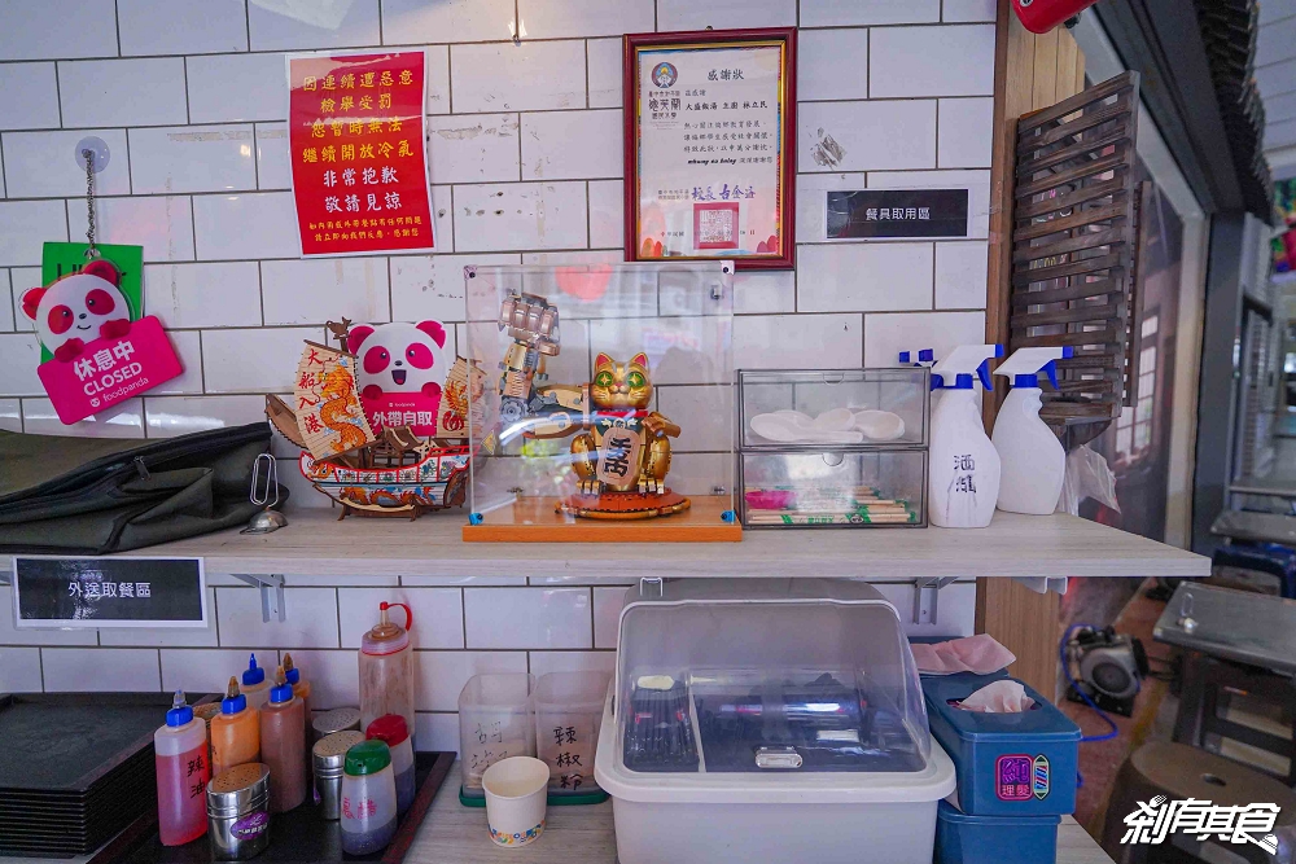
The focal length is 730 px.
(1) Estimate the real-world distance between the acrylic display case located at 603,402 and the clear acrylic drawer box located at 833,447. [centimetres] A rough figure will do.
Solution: Approximately 29 cm.
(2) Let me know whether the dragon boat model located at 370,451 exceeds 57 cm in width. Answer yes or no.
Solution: No.
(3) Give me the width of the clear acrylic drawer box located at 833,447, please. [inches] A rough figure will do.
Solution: Approximately 9 in.
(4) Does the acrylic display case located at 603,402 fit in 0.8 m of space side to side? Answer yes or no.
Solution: Yes.
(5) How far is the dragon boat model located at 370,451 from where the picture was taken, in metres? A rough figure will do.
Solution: Approximately 0.98 m.
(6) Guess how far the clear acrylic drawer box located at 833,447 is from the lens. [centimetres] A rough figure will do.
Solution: Approximately 89 cm.
